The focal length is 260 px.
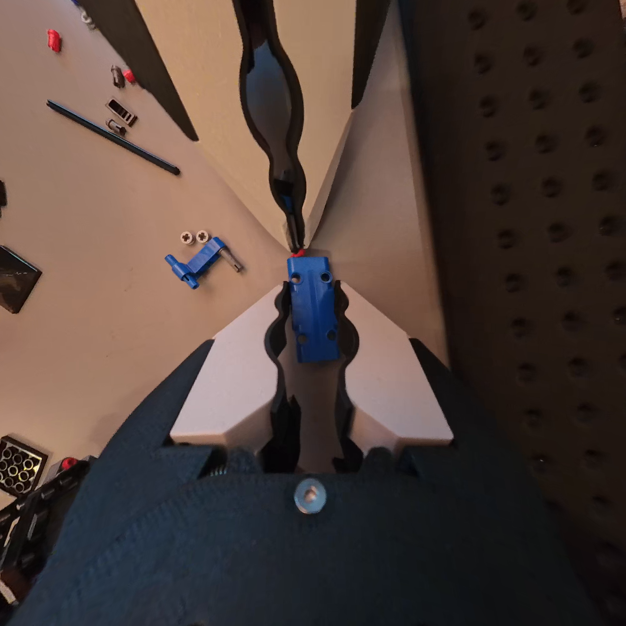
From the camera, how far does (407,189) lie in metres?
0.149

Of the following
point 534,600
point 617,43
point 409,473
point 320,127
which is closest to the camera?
point 534,600

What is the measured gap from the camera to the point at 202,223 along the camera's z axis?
0.522 feet

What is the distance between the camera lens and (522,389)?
126 mm

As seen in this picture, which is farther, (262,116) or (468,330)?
(262,116)

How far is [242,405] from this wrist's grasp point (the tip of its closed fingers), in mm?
93

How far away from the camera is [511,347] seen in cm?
12.7

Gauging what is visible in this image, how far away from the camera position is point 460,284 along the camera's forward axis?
0.135 metres

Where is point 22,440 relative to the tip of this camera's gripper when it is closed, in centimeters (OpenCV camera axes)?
(-18.6, 9.7, 1.6)

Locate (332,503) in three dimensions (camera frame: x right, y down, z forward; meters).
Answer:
(0.004, 0.035, 0.048)

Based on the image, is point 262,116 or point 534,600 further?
point 262,116

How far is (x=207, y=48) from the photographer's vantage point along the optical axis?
0.078m

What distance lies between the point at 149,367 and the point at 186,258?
7.1cm

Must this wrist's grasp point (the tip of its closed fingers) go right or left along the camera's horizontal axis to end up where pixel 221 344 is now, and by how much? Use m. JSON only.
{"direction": "left", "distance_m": 0.032}

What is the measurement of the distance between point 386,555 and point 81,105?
261 millimetres

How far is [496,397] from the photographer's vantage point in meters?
0.129

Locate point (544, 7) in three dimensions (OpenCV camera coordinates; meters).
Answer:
(0.109, -0.145, 0.124)

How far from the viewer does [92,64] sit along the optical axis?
0.164 m

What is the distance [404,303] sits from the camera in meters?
0.150

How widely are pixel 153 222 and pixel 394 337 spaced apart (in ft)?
0.517

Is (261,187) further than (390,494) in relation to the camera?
Yes

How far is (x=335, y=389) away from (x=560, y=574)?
0.113 meters

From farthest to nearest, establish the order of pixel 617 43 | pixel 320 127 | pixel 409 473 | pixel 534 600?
pixel 617 43
pixel 320 127
pixel 409 473
pixel 534 600

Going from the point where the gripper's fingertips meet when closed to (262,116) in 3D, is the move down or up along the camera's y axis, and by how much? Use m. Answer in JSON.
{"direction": "up", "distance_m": 0.101}

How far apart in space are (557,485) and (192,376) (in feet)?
0.556

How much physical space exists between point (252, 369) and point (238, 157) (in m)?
0.079

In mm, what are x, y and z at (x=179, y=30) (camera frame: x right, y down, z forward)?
(-38, -80, 74)
